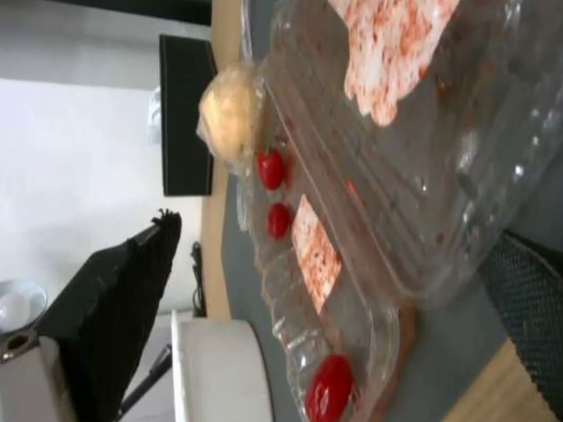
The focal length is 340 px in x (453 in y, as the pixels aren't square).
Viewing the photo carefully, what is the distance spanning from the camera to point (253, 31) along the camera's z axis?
38.0 cm

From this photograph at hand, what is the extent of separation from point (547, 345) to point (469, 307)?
5.2cm

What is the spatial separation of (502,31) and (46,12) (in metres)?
0.938

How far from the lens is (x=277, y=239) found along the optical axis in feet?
0.891

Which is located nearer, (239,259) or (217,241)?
(239,259)

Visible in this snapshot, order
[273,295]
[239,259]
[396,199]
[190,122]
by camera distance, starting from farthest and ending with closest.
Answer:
[190,122], [239,259], [273,295], [396,199]

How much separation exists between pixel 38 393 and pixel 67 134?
0.750 m

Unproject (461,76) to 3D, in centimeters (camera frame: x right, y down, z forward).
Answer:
(6.9, -3.9, 12.7)

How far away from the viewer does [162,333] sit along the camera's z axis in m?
1.013

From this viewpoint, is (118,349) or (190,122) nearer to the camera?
(118,349)

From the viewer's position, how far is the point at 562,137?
9.9 cm

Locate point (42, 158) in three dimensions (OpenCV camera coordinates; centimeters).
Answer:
(-48.2, -7.9, 70.4)

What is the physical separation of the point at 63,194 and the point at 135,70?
0.843ft

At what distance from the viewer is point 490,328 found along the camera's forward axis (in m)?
0.123

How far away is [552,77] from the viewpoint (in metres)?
0.100

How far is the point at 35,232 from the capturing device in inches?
30.77

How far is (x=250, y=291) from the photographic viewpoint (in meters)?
0.424
